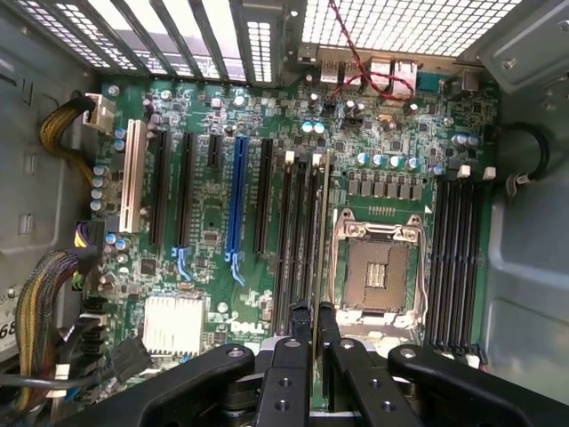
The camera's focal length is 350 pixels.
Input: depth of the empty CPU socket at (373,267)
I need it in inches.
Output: about 11.1 inches
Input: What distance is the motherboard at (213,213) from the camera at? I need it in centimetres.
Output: about 27.9 centimetres
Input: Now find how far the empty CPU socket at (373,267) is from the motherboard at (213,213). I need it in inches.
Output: about 5.3 inches
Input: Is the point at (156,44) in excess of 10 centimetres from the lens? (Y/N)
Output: Y
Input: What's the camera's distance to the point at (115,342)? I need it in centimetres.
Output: about 27.7 centimetres
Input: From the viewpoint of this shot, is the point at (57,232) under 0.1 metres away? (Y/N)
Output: N
